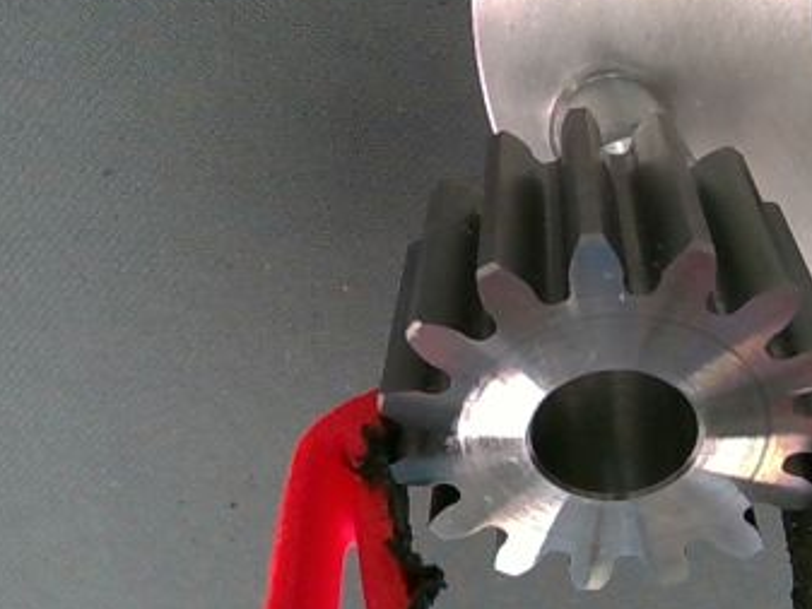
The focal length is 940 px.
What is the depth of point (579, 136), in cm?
10.1
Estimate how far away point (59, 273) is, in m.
0.134
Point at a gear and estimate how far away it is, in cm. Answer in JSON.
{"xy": [615, 352], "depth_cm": 8.2}
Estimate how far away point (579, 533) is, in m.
0.091
